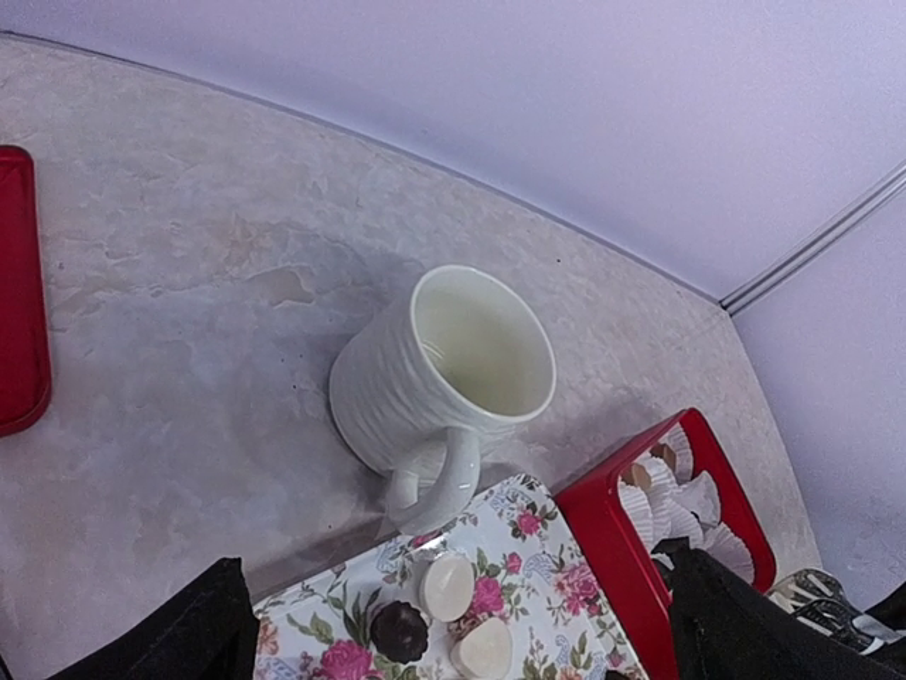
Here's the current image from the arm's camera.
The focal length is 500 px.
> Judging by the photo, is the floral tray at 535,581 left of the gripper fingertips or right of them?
right
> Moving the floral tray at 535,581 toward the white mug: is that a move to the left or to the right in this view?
left
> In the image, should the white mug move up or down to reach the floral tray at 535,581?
down
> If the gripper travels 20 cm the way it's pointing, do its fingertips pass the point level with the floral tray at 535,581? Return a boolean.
true
